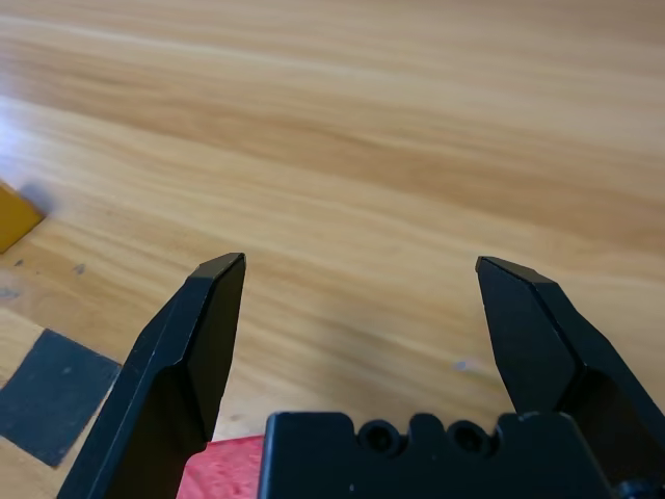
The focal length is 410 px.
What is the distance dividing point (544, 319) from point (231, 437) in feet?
0.42

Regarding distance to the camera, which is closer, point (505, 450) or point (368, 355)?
point (505, 450)

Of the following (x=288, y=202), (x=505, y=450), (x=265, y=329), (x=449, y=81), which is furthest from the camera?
(x=449, y=81)

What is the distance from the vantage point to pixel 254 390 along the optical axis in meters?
0.17

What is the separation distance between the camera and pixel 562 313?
90 mm

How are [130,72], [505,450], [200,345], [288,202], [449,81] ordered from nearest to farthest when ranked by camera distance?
[505,450], [200,345], [288,202], [449,81], [130,72]

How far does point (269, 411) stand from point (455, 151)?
160mm

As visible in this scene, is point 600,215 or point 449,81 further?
point 449,81

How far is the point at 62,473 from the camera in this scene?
0.17 meters

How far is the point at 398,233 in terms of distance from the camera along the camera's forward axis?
0.20m

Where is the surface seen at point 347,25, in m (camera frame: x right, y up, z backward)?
(0.016, 0.166, -0.302)

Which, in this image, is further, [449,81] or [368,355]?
[449,81]

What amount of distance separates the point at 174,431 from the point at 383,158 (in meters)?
0.18

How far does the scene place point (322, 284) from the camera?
0.19 meters

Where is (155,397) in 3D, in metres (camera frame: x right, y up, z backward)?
(-0.031, -0.027, -0.073)

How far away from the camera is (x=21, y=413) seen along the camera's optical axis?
187 millimetres

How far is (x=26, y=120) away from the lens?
12.22 inches

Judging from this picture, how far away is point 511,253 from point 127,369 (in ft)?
0.53

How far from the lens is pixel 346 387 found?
0.17 metres

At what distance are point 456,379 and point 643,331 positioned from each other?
73mm

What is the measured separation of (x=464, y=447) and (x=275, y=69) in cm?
28.2

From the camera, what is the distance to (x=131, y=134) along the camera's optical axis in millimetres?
280

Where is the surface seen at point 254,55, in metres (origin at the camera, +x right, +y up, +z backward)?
(-0.054, 0.143, -0.303)
